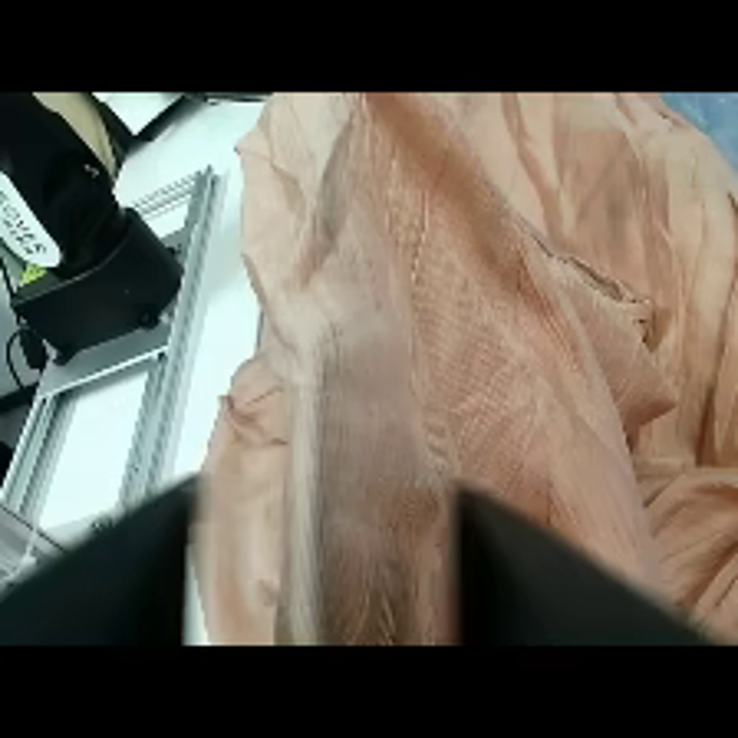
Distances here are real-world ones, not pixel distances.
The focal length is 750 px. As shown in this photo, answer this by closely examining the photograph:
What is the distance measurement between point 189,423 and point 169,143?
0.557 metres

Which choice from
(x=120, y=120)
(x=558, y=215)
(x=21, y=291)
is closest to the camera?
(x=558, y=215)

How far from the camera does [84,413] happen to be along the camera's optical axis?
70.0 centimetres

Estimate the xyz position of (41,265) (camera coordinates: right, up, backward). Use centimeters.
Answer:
(-24.1, 12.4, -65.4)

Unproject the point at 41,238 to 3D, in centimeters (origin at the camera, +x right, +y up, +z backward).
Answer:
(-23.2, 14.2, -63.0)

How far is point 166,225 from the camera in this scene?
856mm

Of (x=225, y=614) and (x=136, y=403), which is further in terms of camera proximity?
(x=136, y=403)

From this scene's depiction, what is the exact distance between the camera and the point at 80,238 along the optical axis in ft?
2.194

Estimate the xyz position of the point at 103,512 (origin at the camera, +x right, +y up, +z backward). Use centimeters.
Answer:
(-17.0, -8.2, -59.6)

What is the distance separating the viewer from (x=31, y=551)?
56.8 centimetres

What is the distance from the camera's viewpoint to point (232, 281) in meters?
0.721

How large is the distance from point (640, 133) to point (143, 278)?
0.440 m

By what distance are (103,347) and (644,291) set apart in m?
0.496

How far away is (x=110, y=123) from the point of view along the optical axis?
1.050m

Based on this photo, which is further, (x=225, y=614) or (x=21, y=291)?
(x=21, y=291)

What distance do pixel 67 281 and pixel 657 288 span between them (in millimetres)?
493

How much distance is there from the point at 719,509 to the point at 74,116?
2.967 feet

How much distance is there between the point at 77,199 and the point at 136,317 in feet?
0.395

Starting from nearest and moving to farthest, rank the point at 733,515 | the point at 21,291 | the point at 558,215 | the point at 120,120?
the point at 733,515 < the point at 558,215 < the point at 21,291 < the point at 120,120

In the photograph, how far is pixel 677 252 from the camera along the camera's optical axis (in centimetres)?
44.9

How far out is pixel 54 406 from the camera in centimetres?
73.0

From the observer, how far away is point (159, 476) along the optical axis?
59.0 cm
